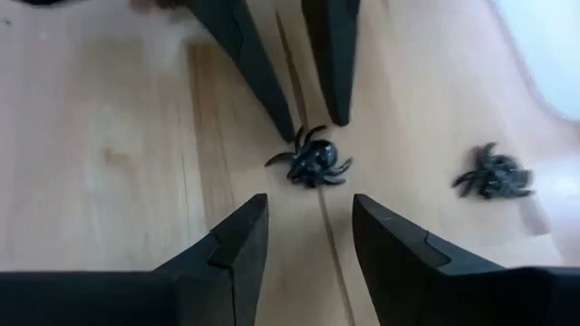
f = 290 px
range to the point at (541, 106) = 5.2 in
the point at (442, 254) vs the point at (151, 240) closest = The point at (442, 254)
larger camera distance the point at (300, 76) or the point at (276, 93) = The point at (300, 76)
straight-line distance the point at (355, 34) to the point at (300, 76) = 1.3 in
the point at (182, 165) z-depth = 4.6 in
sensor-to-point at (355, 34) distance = 4.0 in
